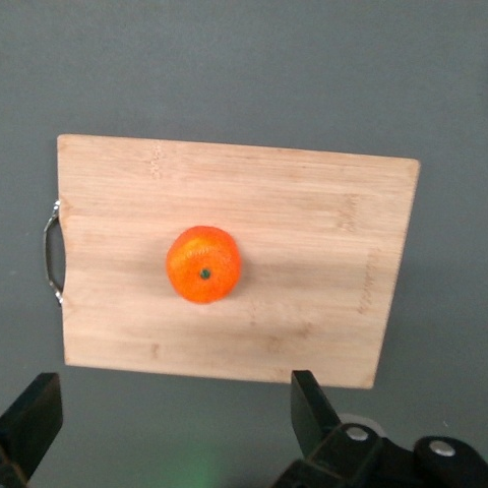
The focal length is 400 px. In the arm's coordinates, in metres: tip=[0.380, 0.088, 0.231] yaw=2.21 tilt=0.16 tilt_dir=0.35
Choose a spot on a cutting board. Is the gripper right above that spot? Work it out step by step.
Cutting board: at (315, 219)
Going straight down, the gripper lands at: (199, 272)
Offset right in the picture ≈ 0.108 m
Offset up in the picture ≈ 0.036 m
Picture right, in the arm's axes = (cos(yaw), sin(yaw)) = (cos(2.21), sin(2.21)) = (-0.597, 0.803)
Picture up, in the arm's axes = (-sin(yaw), cos(yaw)) = (-0.803, -0.597)
Move = offset right × picture right + offset up × picture up = 0.108 × (-0.597, 0.803) + 0.036 × (-0.803, -0.597) = (-0.093, 0.065) m
New position = tip + move = (0.380, 0.088) + (-0.093, 0.065) = (0.287, 0.153) m
Distance to move = √((-0.093)² + 0.065²) = 0.113 m
Lined up (within 0.02 m)? 0.113 ≥ 0.02, so no
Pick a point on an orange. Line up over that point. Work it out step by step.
Orange: at (202, 261)
Going straight down, the gripper lands at: (199, 272)
Offset right in the picture ≈ 0.003 m
Offset up in the picture ≈ 0.009 m
Picture right, in the arm's axes = (cos(yaw), sin(yaw)) = (cos(2.21), sin(2.21)) = (-0.597, 0.803)
Picture up, in the arm's axes = (-sin(yaw), cos(yaw)) = (-0.803, -0.597)
Move = offset right × picture right + offset up × picture up = 0.003 × (-0.597, 0.803) + 0.009 × (-0.803, -0.597) = (-0.009, -0.003) m
New position = tip + move = (0.380, 0.088) + (-0.009, -0.003) = (0.371, 0.085) m
Distance to move = √((-0.009)² + (-0.003)²) = 0.009 m
Lined up before moving (within 0.02 m)? 0.009 < 0.02, so yes
